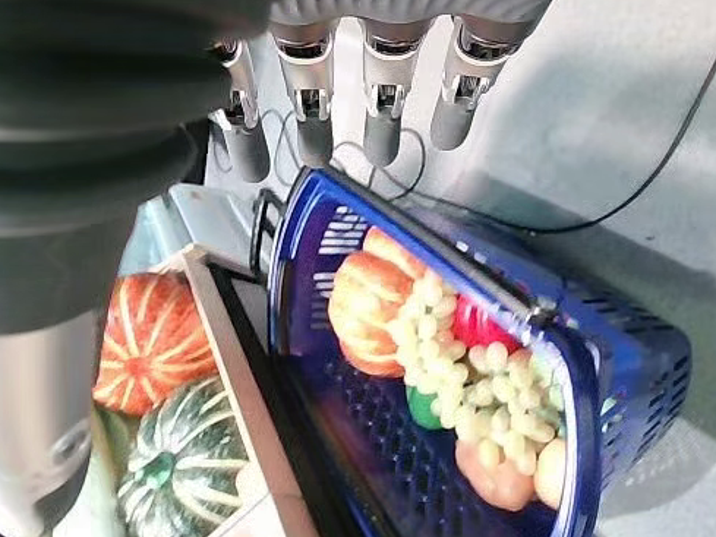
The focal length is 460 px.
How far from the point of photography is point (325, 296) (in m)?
0.671

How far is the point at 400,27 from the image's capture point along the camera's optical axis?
113 mm

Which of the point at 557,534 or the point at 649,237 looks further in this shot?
the point at 649,237

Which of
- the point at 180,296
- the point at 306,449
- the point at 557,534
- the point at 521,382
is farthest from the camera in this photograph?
the point at 180,296

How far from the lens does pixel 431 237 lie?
1.220ft

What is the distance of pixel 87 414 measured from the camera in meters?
0.070

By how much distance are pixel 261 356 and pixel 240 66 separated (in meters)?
0.545

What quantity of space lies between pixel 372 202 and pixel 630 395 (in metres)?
0.267

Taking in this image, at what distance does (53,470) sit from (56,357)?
0.020 metres

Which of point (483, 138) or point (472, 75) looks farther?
point (483, 138)

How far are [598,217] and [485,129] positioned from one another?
252mm

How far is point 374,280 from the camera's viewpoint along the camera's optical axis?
535 millimetres

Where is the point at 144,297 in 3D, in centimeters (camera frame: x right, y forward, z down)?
(-29.9, 64.2, 4.2)

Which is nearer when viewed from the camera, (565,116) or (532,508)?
(532,508)

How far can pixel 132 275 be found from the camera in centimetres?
66.1

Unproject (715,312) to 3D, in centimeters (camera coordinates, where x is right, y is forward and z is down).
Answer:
(40.3, 52.8, 5.0)

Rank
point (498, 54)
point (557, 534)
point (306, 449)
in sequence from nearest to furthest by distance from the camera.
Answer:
point (498, 54), point (557, 534), point (306, 449)

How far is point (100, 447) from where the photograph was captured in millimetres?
622

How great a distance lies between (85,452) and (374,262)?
482 millimetres

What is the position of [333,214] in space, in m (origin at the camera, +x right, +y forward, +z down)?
(-0.032, 0.603, -0.070)

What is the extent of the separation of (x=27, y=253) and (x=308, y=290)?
61.0 cm

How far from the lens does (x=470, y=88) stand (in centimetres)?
15.0

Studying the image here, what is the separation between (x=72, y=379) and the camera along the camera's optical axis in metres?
0.064
